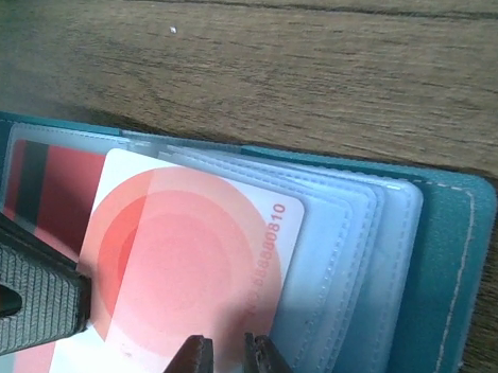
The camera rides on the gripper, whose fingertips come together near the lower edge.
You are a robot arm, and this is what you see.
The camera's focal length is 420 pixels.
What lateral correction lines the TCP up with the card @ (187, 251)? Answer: Maybe 1.0 cm to the left.
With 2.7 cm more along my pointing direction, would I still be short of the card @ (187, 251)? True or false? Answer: False
